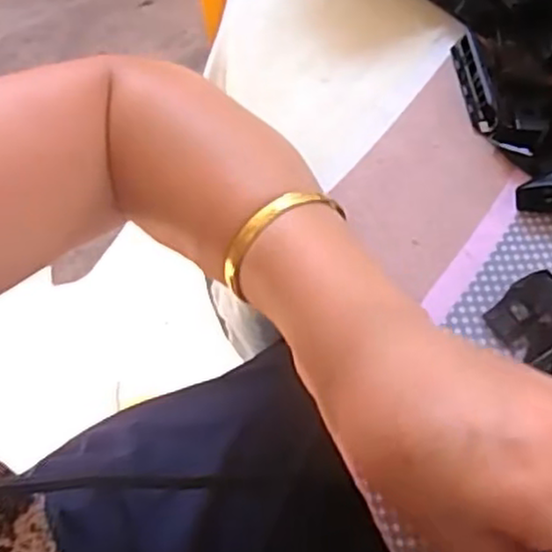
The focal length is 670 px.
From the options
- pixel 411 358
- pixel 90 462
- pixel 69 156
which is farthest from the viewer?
pixel 90 462

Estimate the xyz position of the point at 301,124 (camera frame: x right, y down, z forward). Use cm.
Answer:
(1.4, -8.5, 37.4)

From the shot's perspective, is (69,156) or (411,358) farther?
(69,156)

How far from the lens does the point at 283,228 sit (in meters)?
0.285

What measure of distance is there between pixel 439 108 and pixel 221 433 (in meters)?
0.292

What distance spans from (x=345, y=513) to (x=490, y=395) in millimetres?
359

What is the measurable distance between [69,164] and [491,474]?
22.5cm

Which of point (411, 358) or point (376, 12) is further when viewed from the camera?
point (376, 12)

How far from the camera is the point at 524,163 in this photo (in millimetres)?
343

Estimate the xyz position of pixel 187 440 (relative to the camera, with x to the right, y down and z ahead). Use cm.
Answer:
(-5.5, 10.9, 54.2)

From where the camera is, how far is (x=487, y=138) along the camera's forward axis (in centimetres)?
35.6

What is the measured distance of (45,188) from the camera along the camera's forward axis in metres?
0.328

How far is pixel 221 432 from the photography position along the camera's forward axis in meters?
0.539

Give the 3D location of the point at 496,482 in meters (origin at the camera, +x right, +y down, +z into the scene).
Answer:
(0.069, 0.061, 0.215)

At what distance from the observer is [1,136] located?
31.3cm

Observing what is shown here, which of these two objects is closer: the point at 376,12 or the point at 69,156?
the point at 69,156

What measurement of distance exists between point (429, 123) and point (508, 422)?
19.6cm

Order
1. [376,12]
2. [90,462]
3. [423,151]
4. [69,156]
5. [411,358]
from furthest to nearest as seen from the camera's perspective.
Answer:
[90,462] → [376,12] → [423,151] → [69,156] → [411,358]

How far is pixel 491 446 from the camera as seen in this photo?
0.716ft

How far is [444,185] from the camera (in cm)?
35.0

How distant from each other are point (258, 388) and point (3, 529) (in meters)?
0.227

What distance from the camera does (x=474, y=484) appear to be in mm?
219

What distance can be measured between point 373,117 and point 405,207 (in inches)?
2.35
